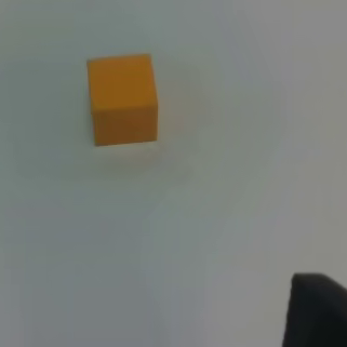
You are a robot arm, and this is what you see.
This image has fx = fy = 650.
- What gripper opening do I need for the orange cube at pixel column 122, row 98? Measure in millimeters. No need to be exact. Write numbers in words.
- forty millimetres
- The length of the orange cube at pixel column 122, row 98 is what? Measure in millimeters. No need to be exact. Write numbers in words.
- fifty-six millimetres
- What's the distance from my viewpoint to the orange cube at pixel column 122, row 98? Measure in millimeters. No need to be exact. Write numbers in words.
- three hundred eighty-three millimetres
